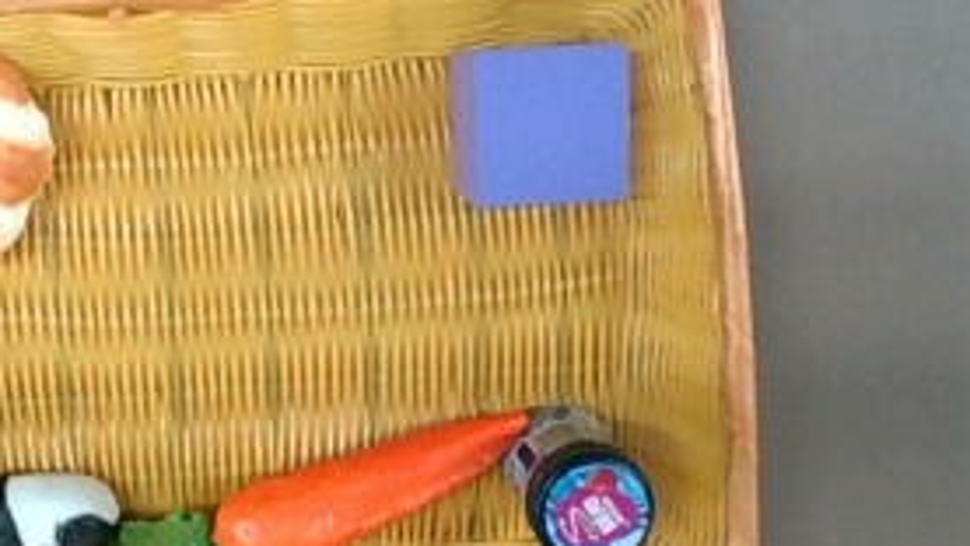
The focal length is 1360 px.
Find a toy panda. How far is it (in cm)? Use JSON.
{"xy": [15, 523], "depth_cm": 58.2}
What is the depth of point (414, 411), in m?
0.603
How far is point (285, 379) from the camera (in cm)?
60.2
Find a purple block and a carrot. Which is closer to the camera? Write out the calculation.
Purple block: pixel (544, 124), depth ≈ 52.4 cm
Carrot: pixel (362, 495), depth ≈ 58.2 cm
Comparison: 52.4 < 58.2
Answer: purple block
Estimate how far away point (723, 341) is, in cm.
54.1
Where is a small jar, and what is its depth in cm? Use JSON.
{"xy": [590, 502], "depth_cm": 52.3}
